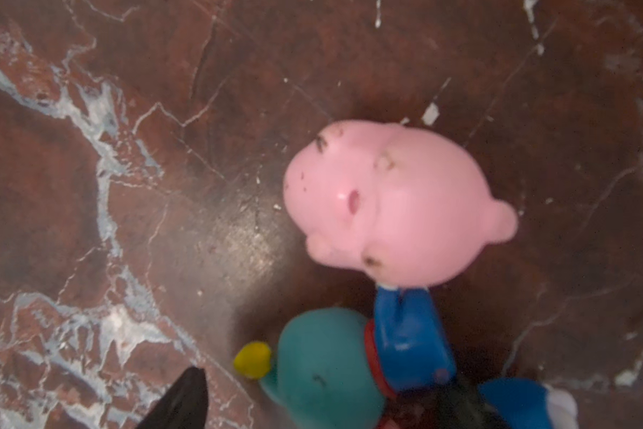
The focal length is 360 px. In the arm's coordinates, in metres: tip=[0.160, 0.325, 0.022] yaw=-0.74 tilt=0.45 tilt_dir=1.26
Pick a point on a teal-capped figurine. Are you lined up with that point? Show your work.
Teal-capped figurine: pixel (317, 377)
Where the gripper would land: (312, 384)
Offset right in the image ~ 0.003 m
Offset up in the image ~ 0.008 m
Image right, in the arm's axes = (cos(yaw), sin(yaw)) = (cos(-0.74), sin(-0.74)) = (0.738, -0.674)
Image up, in the arm's axes = (-sin(yaw), cos(yaw)) = (0.674, 0.738)
Move = offset right * image right + offset up * image up = 0.003 * (0.738, -0.674) + 0.008 * (0.674, 0.738) = (0.008, 0.004) m
New position = tip + move = (0.160, 0.325) + (0.008, 0.004) = (0.168, 0.329) m
Distance to move = sqrt(0.008**2 + 0.004**2) = 0.009 m
Lined up (within 0.02 m)? 0.009 < 0.02, so yes
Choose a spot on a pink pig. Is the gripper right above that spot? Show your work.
Pink pig: pixel (392, 206)
Where the gripper would land: (312, 384)
Offset right in the image ~ 0.020 m
Offset up in the image ~ 0.047 m
Image right, in the arm's axes = (cos(yaw), sin(yaw)) = (cos(-0.74), sin(-0.74)) = (0.738, -0.674)
Image up, in the arm's axes = (-sin(yaw), cos(yaw)) = (0.674, 0.738)
Move = offset right * image right + offset up * image up = 0.020 * (0.738, -0.674) + 0.047 * (0.674, 0.738) = (0.046, 0.021) m
New position = tip + move = (0.160, 0.325) + (0.046, 0.021) = (0.206, 0.346) m
Distance to move = sqrt(0.046**2 + 0.021**2) = 0.051 m
Lined up (within 0.02 m)? 0.051 >= 0.02, so no
